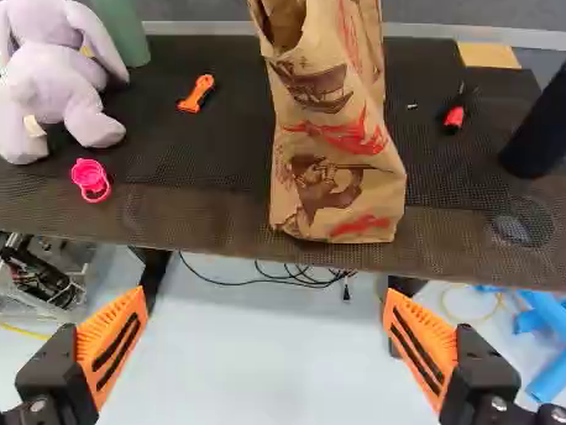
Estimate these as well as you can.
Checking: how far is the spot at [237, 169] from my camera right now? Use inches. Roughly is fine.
Approx. 20 in
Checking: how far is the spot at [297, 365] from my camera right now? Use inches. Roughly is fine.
Approx. 36 in
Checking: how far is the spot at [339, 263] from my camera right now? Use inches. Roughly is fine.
Approx. 16 in
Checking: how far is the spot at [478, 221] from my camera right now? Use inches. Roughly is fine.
Approx. 18 in
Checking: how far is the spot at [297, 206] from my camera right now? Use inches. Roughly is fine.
Approx. 15 in
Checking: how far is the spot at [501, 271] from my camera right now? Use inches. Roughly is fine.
Approx. 16 in
